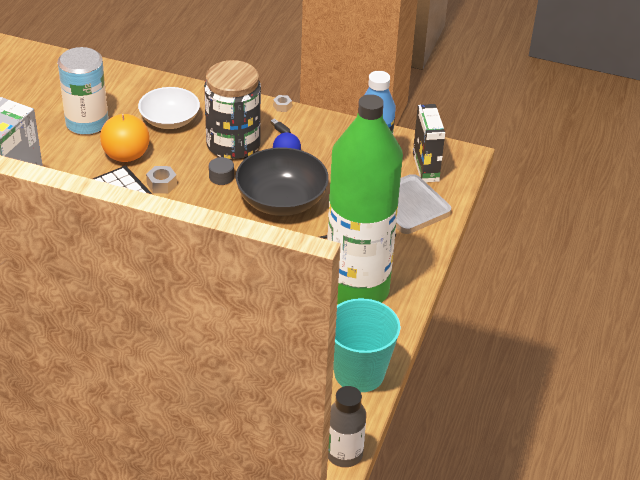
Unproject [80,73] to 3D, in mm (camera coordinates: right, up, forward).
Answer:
(-352, 245, 1878)

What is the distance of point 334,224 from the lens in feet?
5.34

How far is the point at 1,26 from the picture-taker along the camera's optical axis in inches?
139.92

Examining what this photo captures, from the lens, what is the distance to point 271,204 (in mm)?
1849

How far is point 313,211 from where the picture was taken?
1847mm

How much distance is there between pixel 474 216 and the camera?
3030mm

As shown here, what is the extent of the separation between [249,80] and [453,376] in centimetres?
102.6

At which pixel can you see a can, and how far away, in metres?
(83, 90), 1.898 metres

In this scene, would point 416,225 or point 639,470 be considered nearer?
point 416,225

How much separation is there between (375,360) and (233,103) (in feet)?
1.64

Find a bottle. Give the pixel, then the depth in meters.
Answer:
(347, 428), 1.463 meters

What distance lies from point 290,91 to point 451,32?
0.54m

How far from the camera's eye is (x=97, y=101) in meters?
1.92

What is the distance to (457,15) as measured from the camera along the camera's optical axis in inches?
144.56

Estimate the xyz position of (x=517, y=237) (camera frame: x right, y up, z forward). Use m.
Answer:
(0.461, 0.006, 2.981)

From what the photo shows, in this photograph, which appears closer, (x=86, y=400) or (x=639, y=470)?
(x=86, y=400)

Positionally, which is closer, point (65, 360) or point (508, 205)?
point (65, 360)

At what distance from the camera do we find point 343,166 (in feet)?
5.10

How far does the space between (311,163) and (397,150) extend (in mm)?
330
